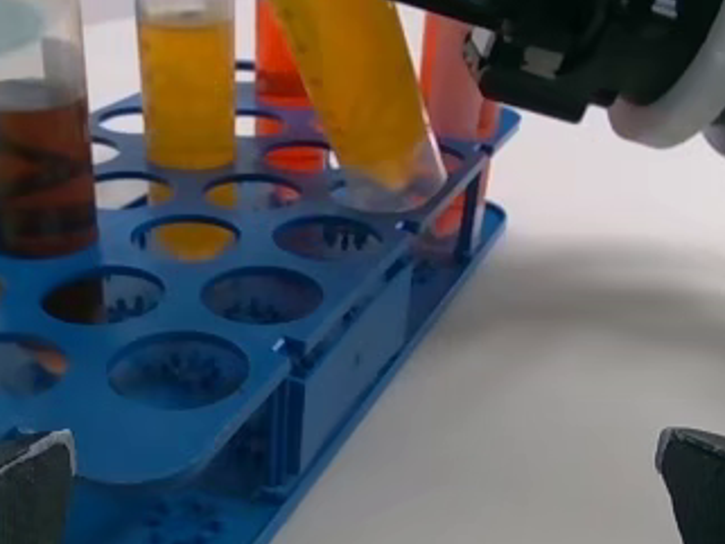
Give the depth of the brown tube at (x=28, y=93) relative to the camera. -> 7.7 inches.
Quick one: depth of the yellow tube at (x=344, y=50)? -> 9.0 inches.
Which one is deeper in the image, the surface at (x=522, y=278) or the surface at (x=705, y=387)? -> The surface at (x=522, y=278).
The surface at (x=62, y=222) vs the surface at (x=717, y=380), which is nearer the lens? -> The surface at (x=62, y=222).
How far is the surface at (x=522, y=420) from where the picture was taken? -> 9.6 inches.
What depth does the camera see the surface at (x=312, y=231) at? -> 9.5 inches.
Give me the depth of the surface at (x=177, y=197). -> 9.9 inches.
